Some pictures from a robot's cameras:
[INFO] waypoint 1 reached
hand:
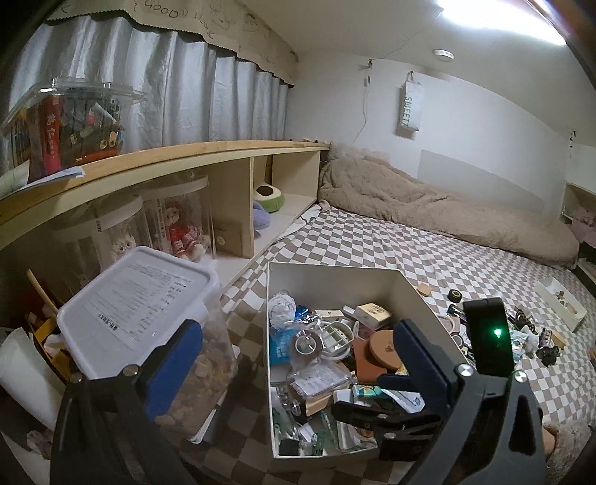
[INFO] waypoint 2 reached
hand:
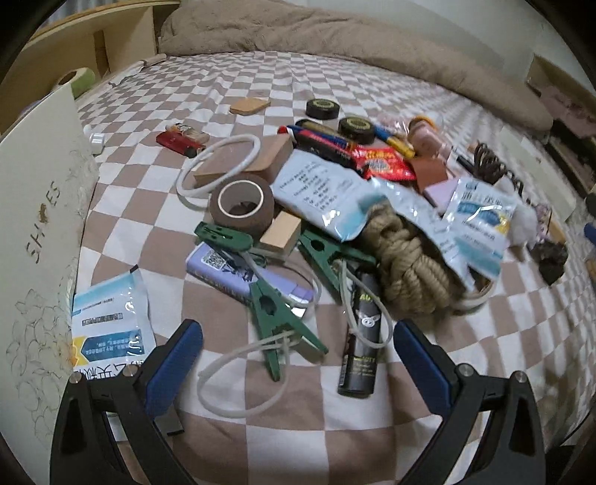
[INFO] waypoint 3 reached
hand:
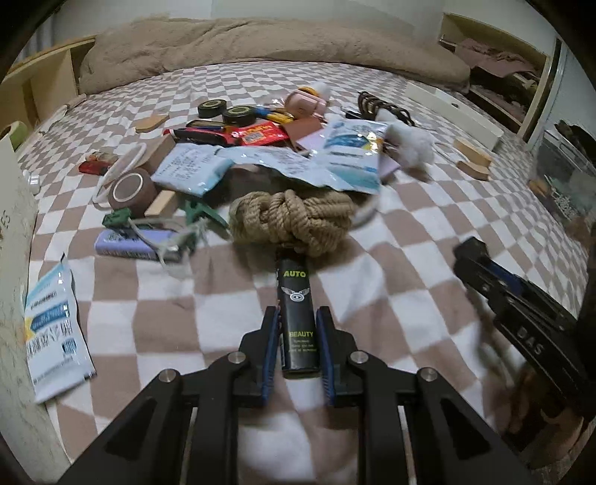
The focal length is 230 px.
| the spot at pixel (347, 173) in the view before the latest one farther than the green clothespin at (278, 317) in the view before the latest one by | 6.1 centimeters. |
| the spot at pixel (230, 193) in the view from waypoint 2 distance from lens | 14.3 centimeters. |
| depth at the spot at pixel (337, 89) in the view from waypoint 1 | 113.0 centimeters. |
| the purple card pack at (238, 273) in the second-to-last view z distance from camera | 12.8 centimeters. |
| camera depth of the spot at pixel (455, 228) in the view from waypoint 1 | 98.3 centimeters. |
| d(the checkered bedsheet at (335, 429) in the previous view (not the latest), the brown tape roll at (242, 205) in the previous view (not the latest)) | 14.2 centimeters. |
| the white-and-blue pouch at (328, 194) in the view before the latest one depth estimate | 15.7 centimeters. |
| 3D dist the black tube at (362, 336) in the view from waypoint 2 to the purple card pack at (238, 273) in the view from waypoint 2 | 7.8 centimeters. |
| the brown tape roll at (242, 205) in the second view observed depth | 14.3 centimeters. |
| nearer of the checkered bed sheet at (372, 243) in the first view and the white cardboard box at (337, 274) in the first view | The white cardboard box. |
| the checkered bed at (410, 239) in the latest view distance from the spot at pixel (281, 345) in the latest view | 13.0 centimeters. |
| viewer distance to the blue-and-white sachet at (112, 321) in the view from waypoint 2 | 9.8 centimeters. |
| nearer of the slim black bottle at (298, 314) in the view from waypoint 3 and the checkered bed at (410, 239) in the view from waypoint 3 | The slim black bottle. |
